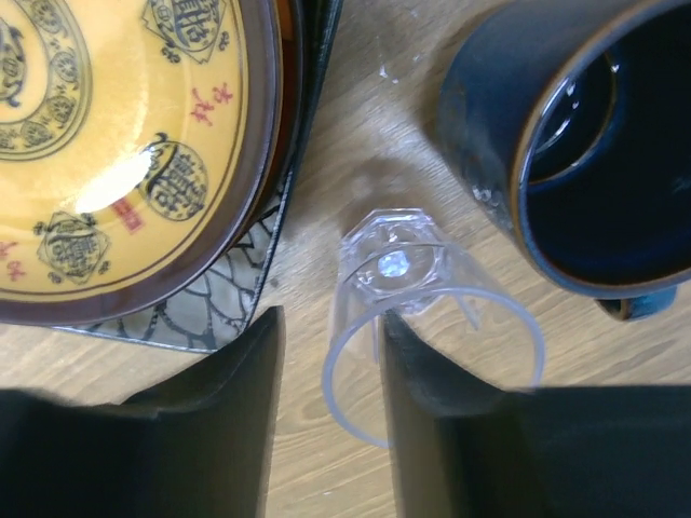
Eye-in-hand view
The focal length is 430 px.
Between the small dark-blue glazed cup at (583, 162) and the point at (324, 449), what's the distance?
199 millimeters
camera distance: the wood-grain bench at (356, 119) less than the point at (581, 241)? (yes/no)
no
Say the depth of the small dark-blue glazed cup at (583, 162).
142 millimeters
